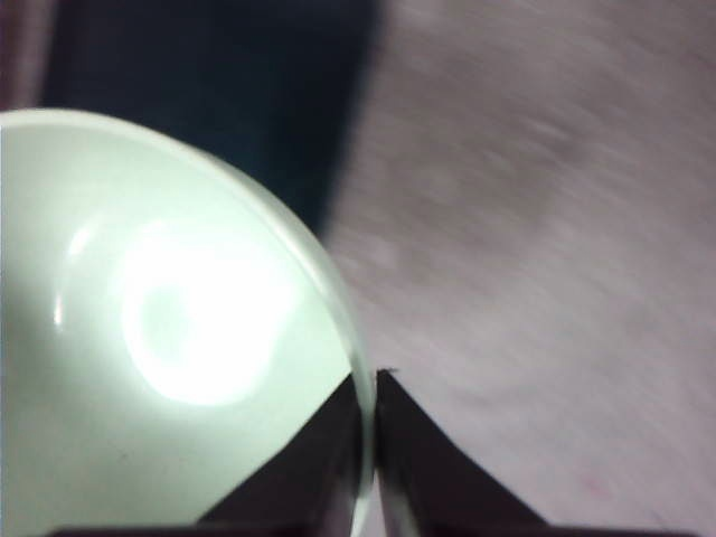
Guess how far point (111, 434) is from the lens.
16.1 cm
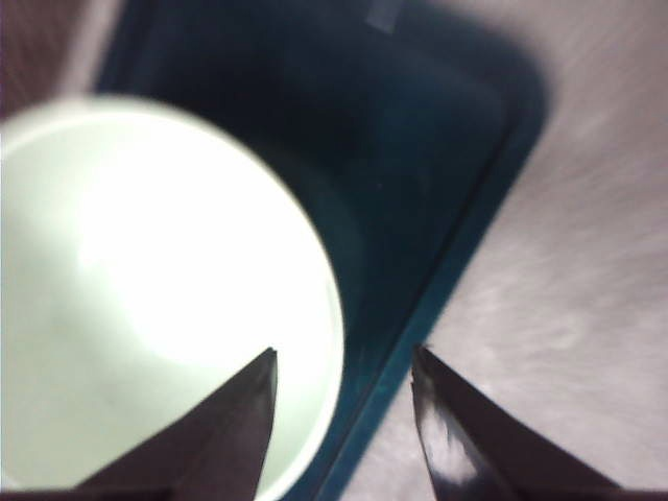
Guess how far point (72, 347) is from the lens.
18.0 cm
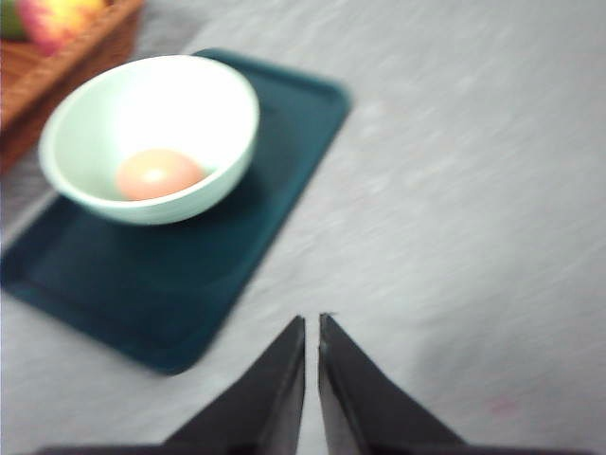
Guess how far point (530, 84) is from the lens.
38.4 cm
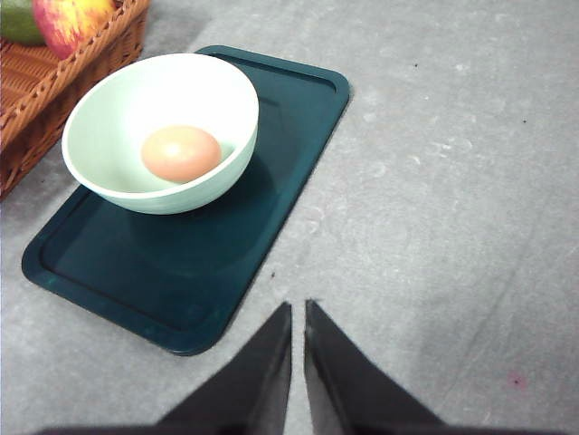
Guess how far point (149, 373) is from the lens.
25.3 cm
